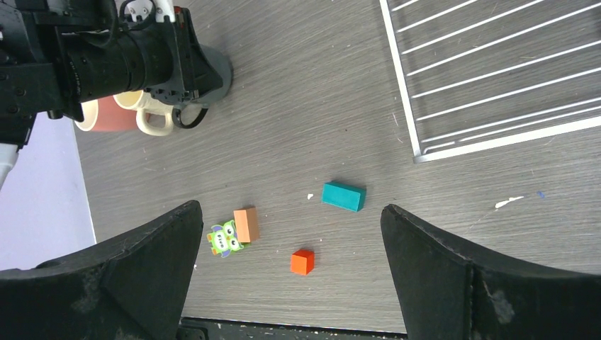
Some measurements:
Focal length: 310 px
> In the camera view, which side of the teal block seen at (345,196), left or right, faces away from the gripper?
right
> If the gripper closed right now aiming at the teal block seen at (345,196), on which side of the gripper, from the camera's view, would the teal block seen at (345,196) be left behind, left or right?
right
